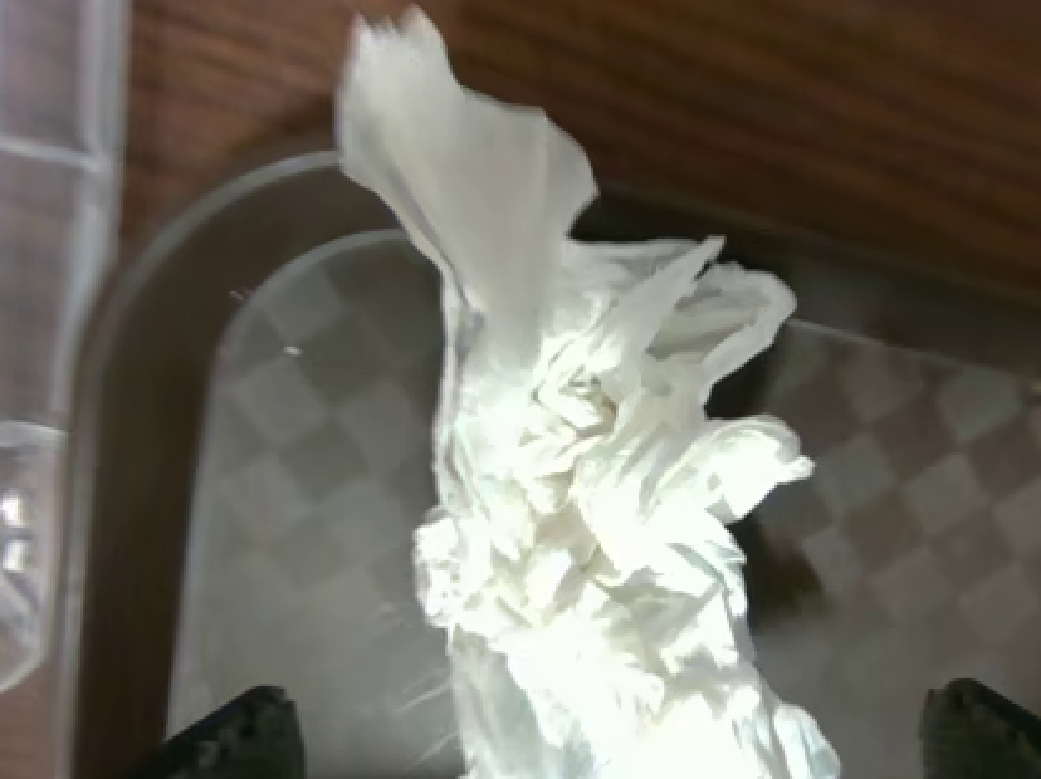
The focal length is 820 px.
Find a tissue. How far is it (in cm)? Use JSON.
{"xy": [582, 589], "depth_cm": 12.4}
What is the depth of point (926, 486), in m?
0.147
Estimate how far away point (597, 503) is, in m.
0.120
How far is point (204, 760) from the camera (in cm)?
7.9
